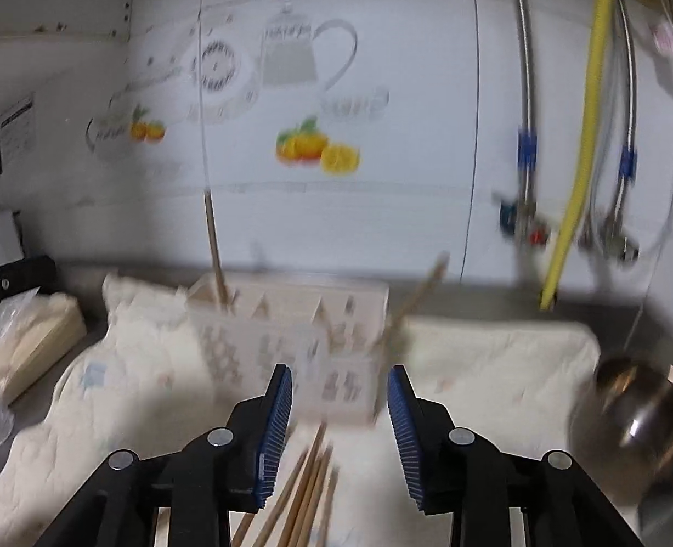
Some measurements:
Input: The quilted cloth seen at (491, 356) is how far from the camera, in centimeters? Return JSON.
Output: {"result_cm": 39.5}
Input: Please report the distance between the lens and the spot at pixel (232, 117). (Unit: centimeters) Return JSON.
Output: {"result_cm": 36.9}
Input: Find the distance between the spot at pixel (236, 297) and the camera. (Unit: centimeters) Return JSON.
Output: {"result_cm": 35.7}
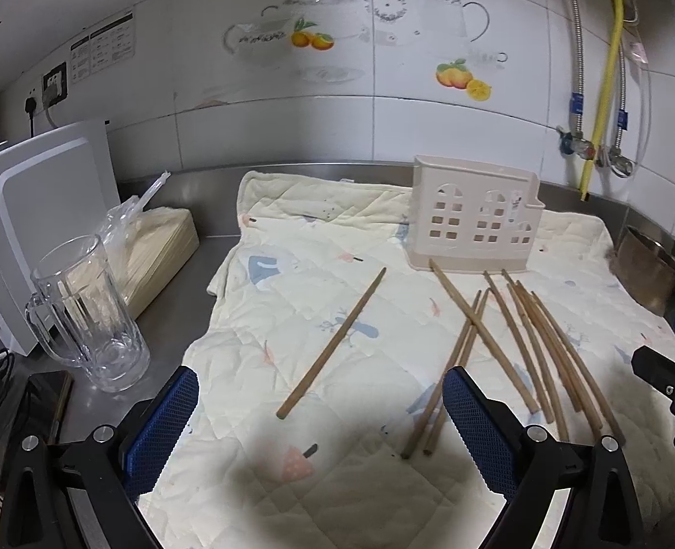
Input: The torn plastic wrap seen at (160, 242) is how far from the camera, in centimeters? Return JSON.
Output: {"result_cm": 36.8}
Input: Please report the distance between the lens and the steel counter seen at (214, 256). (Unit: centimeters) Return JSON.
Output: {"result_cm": 44.1}
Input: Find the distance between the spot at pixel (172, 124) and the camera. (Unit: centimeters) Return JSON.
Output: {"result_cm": 41.9}
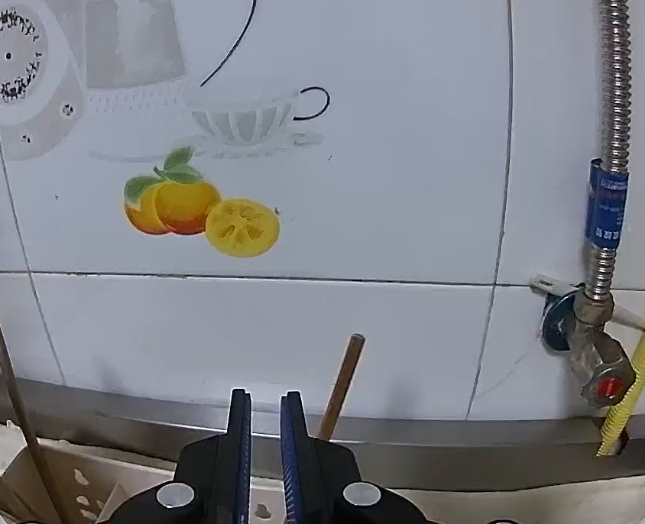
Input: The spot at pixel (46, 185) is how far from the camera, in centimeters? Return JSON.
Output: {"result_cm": 27.8}
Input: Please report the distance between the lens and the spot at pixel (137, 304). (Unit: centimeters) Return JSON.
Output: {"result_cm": 31.0}
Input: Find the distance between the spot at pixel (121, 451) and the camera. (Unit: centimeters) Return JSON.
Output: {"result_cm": 33.4}
